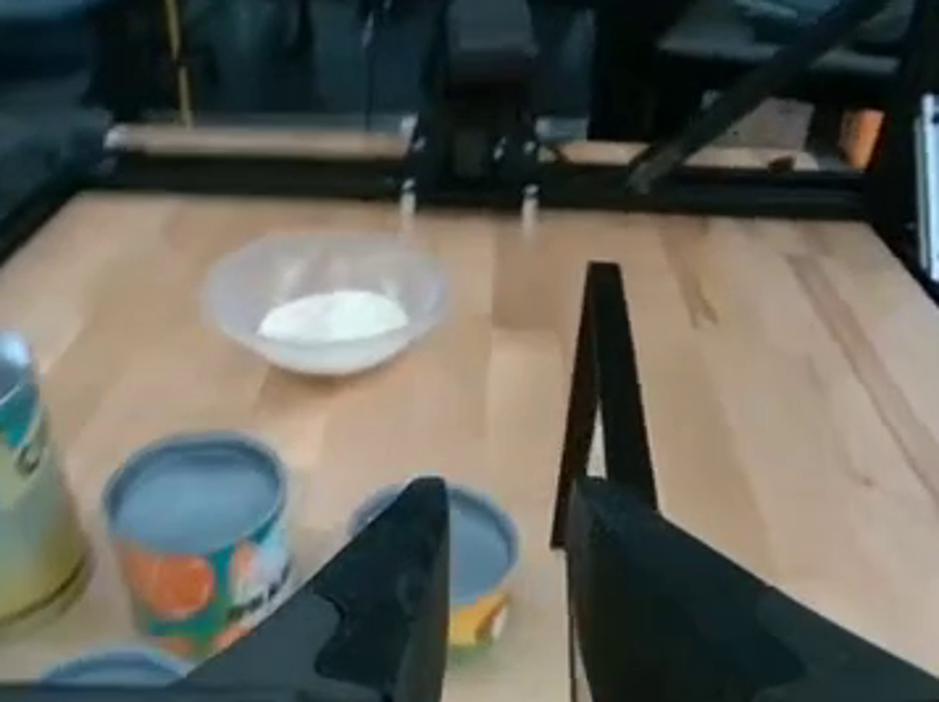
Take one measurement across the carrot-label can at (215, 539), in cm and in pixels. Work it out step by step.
True size ≈ 5.9 cm
Edge pixels: (121, 568), (282, 519)
Size in pixels = √((282 − 121)² + (568 − 519)²) = 168 px
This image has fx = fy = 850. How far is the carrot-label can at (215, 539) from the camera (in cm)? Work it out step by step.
Depth = focal length × true size ÷ size in pixels = 850 × 5.9 ÷ 168 = 29.9 cm
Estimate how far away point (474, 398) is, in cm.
53.2
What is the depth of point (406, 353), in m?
0.576
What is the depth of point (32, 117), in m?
3.293
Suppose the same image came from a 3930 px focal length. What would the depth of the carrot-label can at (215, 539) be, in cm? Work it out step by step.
Depth = focal length × true size ÷ size in pixels = 3930 × 5.9 ÷ 168 = 138.0 cm
